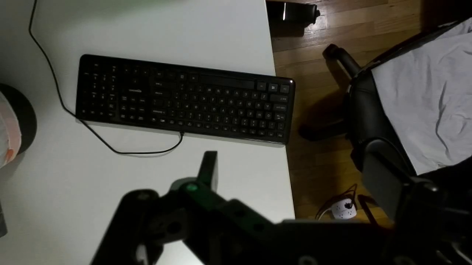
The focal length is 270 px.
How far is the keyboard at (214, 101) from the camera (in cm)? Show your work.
True span ≈ 43.9 cm
Opposite edges: (77, 86), (292, 111)
Span in pixels = sqrt((292 - 77)^2 + (111 - 86)^2) = 216 px
Distance = focal length * true span / span in pixels = 270 * 43.9 / 216 = 54.9 cm
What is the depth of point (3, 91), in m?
0.536
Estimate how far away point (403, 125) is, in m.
0.780
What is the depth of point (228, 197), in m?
0.592
